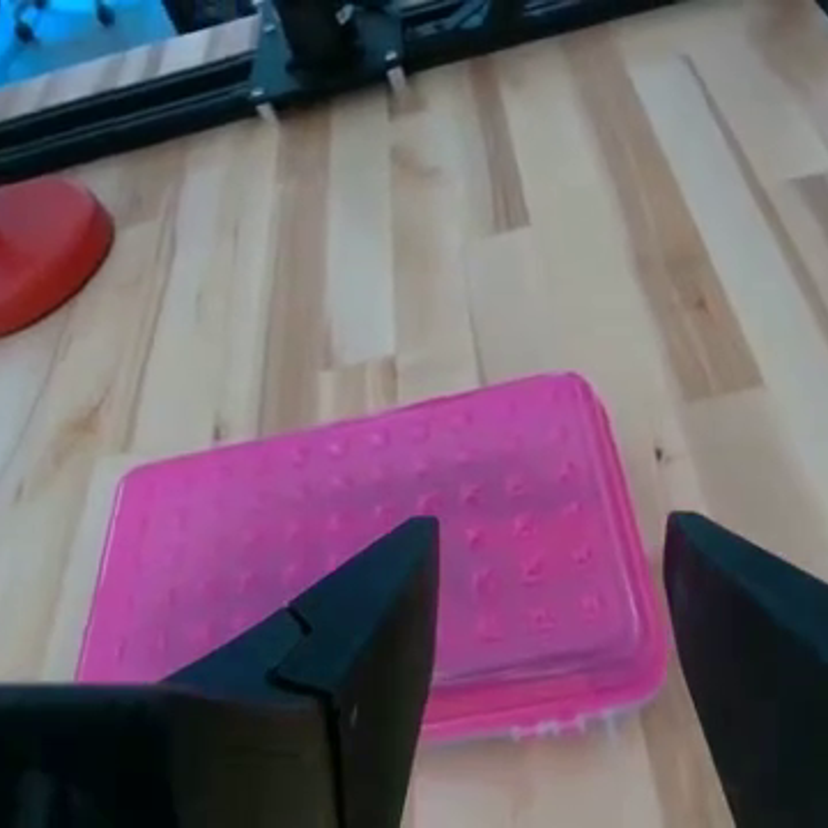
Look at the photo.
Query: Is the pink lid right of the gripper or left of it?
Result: To bring the tool in line with the pink lid, nudge it left.
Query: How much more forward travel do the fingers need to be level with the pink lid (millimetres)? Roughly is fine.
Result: Ignoring sideways offset, the pink lid is ahead of the fingertips along the gripper's axis by 161 millimeters.
